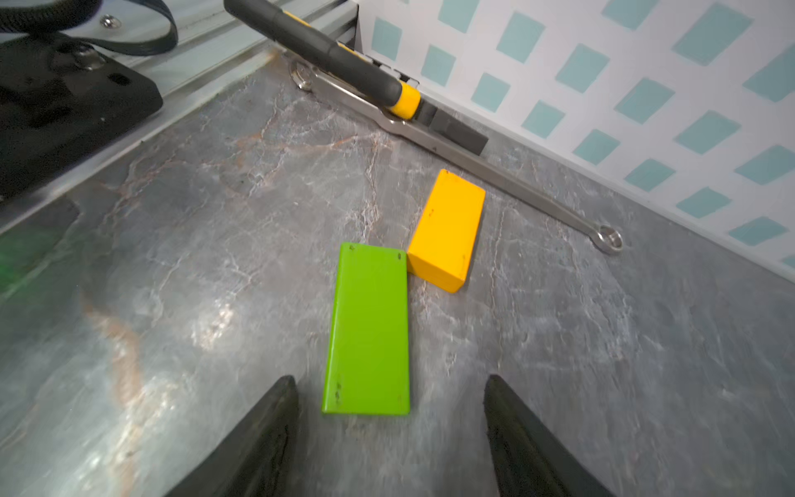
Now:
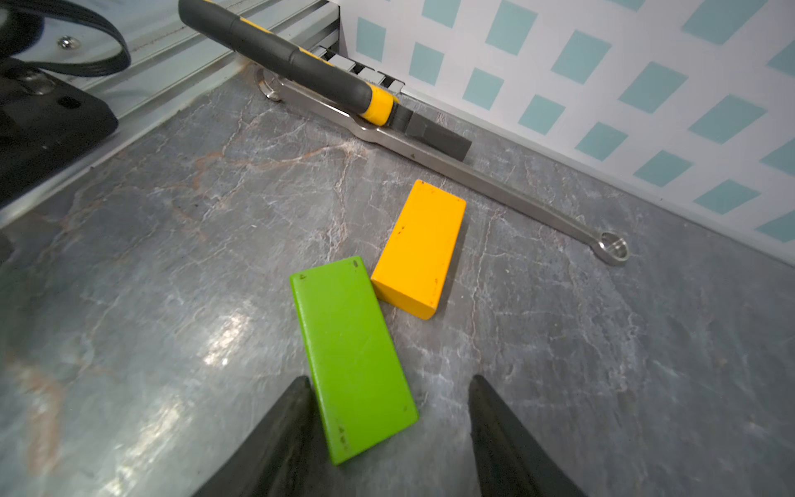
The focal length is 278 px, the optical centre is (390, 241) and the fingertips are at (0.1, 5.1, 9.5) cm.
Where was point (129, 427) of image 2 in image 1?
[201, 372]
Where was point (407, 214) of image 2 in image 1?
[435, 199]
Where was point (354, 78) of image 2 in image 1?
[385, 74]
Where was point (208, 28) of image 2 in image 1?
[252, 18]
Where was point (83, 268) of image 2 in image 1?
[145, 232]
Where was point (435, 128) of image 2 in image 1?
[457, 124]
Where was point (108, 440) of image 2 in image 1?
[183, 382]
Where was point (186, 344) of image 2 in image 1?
[244, 303]
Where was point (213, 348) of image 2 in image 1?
[269, 308]
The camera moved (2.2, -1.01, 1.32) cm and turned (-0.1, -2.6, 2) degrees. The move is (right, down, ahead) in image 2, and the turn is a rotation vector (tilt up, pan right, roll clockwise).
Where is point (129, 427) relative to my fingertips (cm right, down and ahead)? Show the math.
In image 1: (201, 372)
Lens distortion: small
Corrected for the turn = (201, 372) rotated by (0.1, 2.6, -2) degrees = (224, 374)
Shift in x = 224 − 129 = 95 px
Pixels from centre = 224 − 390 = -166 px
Depth = (focal length × move right − pixels from centre × move ahead) / shift = (278 × 2.2 − (-166) × 1.32) / 95 = (611.6 − (-219.12)) / 95 = 830.72 / 95 = 8.7 cm
Right of the camera ≈ -8.2 cm
Down from the camera ≈ 5.5 cm
Offset = (right, down, depth) − fingertips = (-8.2, 5.5, 8.7) − (0.1, 5.1, 9.5) = (-8.3, 0.4, -0.8) cm
Would closing now pinch that exact spot? no
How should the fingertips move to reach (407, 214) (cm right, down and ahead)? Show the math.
In image 1: (435, 199)
Lens distortion: small
Corrected for the turn = (435, 199) rotated by (0.1, 2.6, -2) degrees = (447, 196)
Shift in x = 447 − 407 = 40 px
Pixels from centre = 447 − 390 = 57 px
Depth = (focal length × move right − pixels from centre × move ahead) / shift = (278 × 2.2 − 57 × 1.32) / 40 = (611.6 − 75.24) / 40 = 536.36 / 40 = 13.4 cm
Right of the camera = (x − centre x) × depth / focal length = (407 − 390) × 13.4 / 278 = 0.8 cm
Down from the camera = (y − centre y) × depth / focal length = (214 − 241) × 13.4 / 278 = -1.3 cm
Offset = (right, down, depth) − fingertips = (0.8, -1.3, 13.4) − (0.1, 5.1, 9.5) = (0.7, -6.4, 3.9) cm
Would closing now pinch that exact spot? no
